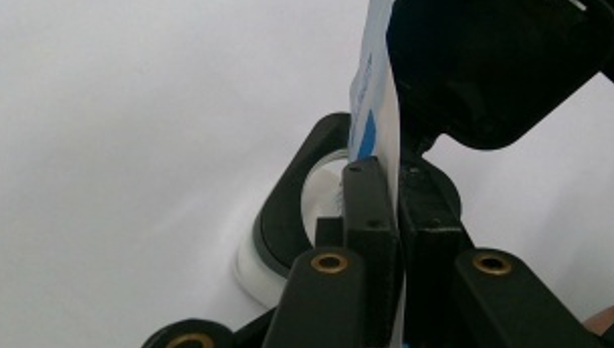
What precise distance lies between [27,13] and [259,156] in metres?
0.15

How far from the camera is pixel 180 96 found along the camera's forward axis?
0.26 m

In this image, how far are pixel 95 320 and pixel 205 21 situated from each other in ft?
0.61

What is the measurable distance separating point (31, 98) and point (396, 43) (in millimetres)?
188

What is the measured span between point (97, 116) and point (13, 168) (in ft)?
0.15

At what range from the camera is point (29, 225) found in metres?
0.21

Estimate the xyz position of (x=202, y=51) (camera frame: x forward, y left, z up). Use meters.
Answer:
(0.276, 0.063, 0.074)

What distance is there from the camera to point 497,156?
313mm

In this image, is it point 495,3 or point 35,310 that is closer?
point 495,3

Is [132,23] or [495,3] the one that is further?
[132,23]

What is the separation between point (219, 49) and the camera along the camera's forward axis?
27.9 cm

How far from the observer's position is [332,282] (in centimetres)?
7.0

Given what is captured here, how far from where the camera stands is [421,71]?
17.3 cm

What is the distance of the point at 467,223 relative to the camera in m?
0.28

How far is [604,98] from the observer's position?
37.8cm

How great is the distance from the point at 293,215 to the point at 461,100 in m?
0.08

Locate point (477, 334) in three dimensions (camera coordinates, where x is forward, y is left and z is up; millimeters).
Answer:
(63, -26, -24)

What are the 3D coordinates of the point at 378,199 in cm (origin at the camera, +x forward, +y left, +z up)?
(9.3, -1.6, -0.5)

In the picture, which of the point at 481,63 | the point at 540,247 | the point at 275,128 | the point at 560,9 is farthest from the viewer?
the point at 540,247

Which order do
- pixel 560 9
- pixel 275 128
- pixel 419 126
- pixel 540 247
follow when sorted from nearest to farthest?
1. pixel 560 9
2. pixel 419 126
3. pixel 275 128
4. pixel 540 247

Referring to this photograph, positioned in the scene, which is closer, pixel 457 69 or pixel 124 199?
pixel 457 69

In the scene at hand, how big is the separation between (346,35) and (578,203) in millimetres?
216

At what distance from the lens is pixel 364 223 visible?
83 mm
